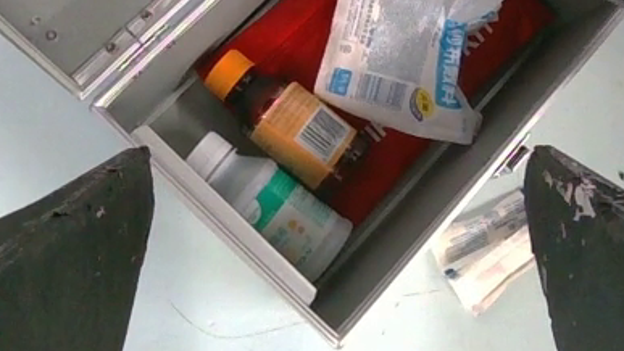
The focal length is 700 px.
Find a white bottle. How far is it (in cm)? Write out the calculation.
Pixel: (297, 222)
Edge pixels: (202, 141), (334, 255)
Apparent size = √((334 − 202)² + (255 − 141)²) = 174 px
True size ≈ 9.8 cm
Distance = focal length × true size / apparent size = 700 × 9.8 / 174 = 39.4 cm
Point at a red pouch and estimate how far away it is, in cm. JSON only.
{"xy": [284, 41], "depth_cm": 42.0}
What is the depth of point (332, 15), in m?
0.418
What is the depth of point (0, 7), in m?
0.278
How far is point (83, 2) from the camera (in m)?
0.318
